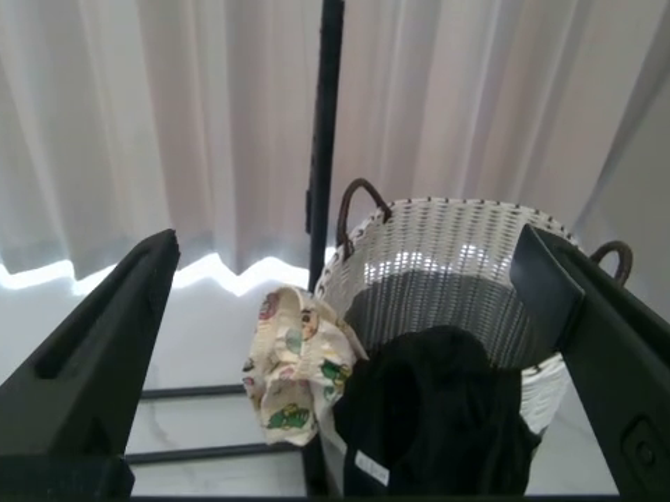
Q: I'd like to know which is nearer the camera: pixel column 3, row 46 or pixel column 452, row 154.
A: pixel column 3, row 46
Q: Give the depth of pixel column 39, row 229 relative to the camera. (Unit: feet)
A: 3.6
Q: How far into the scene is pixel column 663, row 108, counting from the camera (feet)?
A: 4.0
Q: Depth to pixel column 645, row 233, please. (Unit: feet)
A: 4.0
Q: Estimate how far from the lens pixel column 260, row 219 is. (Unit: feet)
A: 3.9
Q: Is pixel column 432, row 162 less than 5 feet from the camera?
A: Yep.
